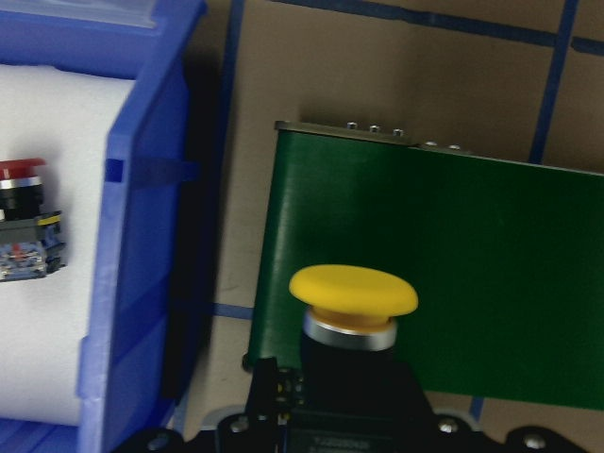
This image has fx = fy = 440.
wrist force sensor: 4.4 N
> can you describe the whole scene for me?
a yellow mushroom-style push button is at the gripper in the lower middle, above a flat green panel that looks like a small conveyor belt. on the left there's a blue plastic bin with a white lining and a red-topped button inside. the surface underneath is brown and marked with strips of blue tape.
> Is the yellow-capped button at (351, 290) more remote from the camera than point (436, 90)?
No
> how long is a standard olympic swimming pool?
50 meters
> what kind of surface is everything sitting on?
a brown surface with blue tape lines
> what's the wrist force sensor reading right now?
4.4 N
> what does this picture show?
a robot's wrist camera view of a yellow push button held over a green conveyor-like surface, with a blue bin off to the left.
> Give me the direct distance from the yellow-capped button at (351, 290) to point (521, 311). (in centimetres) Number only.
17.9
